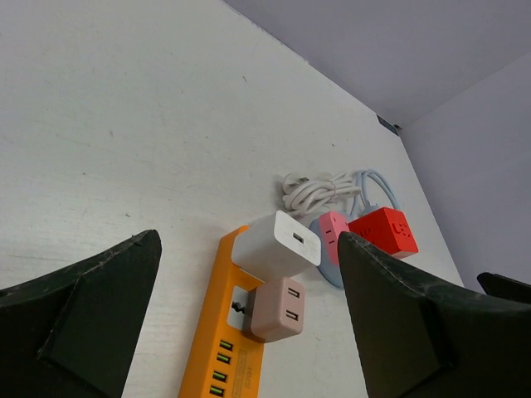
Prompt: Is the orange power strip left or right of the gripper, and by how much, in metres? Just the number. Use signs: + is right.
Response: -0.020

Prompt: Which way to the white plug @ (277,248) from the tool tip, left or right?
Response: right

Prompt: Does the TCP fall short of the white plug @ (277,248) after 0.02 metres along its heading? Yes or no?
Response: Yes

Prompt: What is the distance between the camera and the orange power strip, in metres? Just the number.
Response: 0.236

